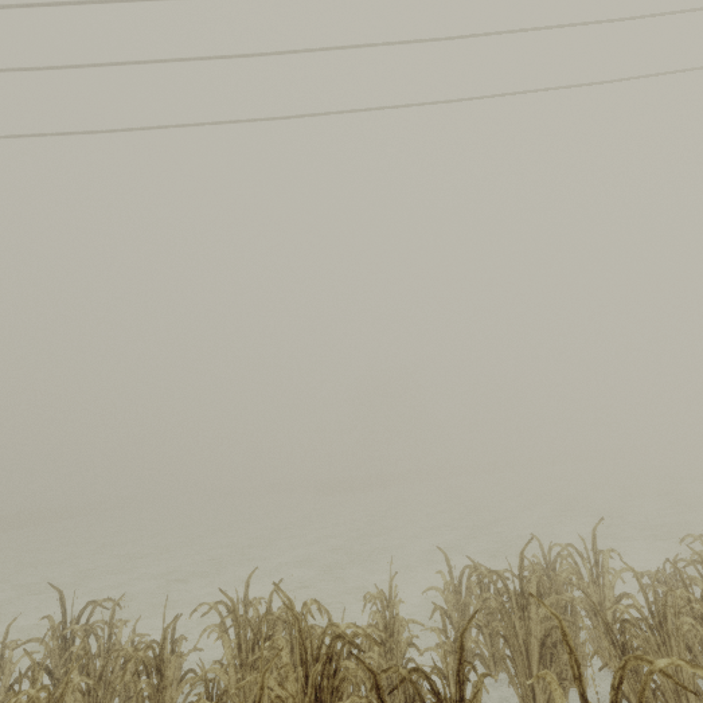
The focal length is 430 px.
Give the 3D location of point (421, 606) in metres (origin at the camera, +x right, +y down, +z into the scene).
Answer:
(1.64, 5.93, 9.51)

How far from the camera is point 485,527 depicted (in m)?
19.6

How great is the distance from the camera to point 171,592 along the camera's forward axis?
14.2 m

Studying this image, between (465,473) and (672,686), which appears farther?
(465,473)

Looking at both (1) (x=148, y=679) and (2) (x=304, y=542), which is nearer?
(1) (x=148, y=679)

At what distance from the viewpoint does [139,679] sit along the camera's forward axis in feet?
14.1

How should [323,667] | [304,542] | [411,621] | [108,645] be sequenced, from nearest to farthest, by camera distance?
[323,667], [411,621], [108,645], [304,542]

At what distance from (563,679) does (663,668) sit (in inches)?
136

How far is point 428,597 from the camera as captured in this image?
10.1 m

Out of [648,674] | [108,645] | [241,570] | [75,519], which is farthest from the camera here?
[75,519]

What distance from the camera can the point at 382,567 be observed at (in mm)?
13953

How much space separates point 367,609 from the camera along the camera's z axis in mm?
9837

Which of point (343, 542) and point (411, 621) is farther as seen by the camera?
point (343, 542)

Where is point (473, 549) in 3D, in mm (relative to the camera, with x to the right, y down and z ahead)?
(4516, 7283, 15088)

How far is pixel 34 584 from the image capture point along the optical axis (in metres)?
18.7

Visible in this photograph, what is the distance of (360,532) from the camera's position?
2258 cm

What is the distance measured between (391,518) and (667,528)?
1574cm
